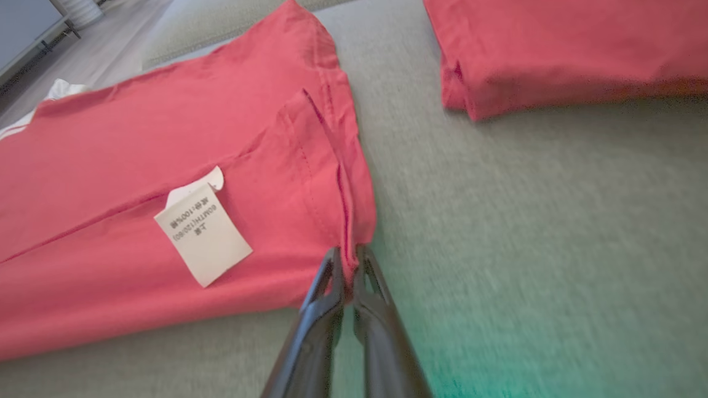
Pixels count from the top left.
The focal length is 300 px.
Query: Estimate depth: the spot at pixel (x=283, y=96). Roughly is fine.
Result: 0.18 metres
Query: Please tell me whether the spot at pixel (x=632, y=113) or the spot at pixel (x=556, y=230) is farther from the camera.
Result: the spot at pixel (x=632, y=113)
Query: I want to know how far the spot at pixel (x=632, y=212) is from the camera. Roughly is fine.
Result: 0.11 metres
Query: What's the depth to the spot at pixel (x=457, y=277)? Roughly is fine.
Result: 0.11 metres
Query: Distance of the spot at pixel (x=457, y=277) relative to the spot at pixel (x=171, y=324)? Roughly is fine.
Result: 0.11 metres
